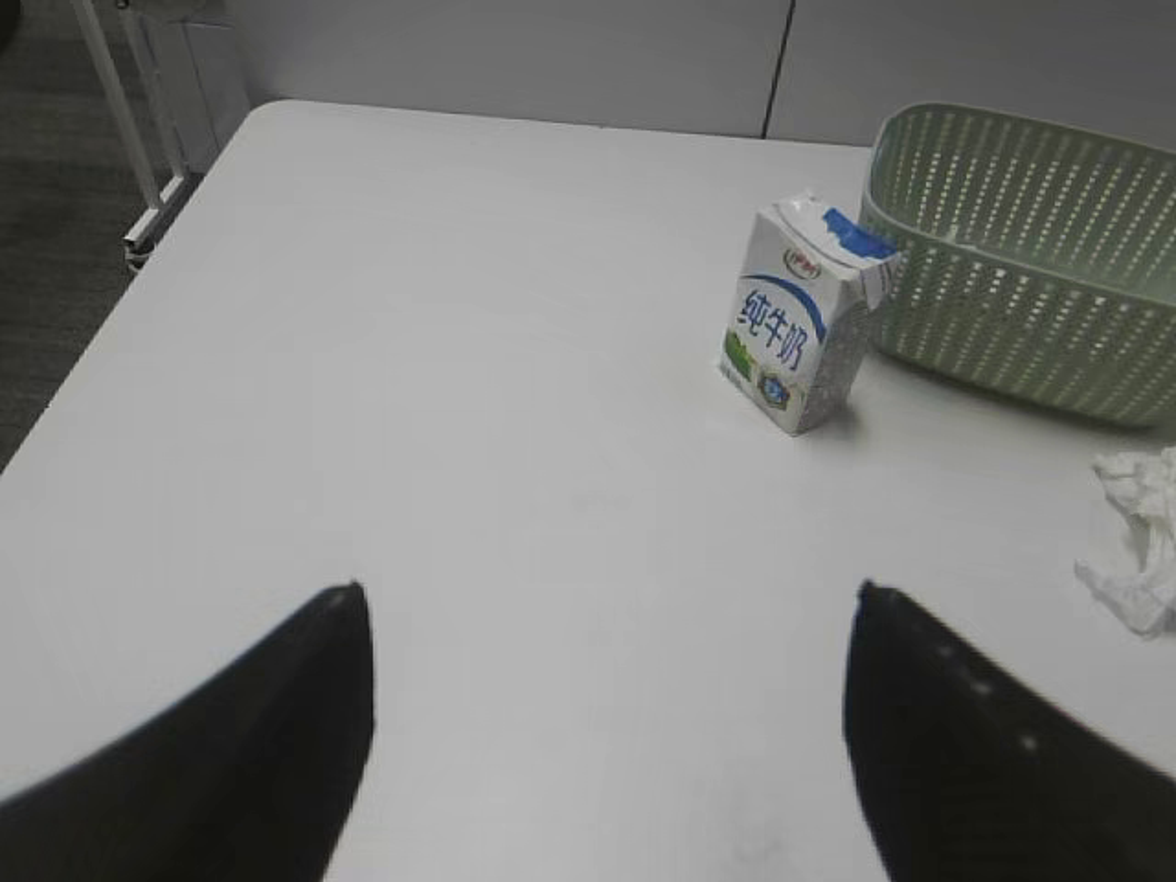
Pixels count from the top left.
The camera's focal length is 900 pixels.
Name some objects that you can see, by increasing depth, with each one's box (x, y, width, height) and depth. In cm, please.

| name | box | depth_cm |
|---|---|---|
| white milk carton | [720, 193, 180, 242] | 43.2 |
| green plastic basket | [862, 103, 314, 323] | 60.3 |

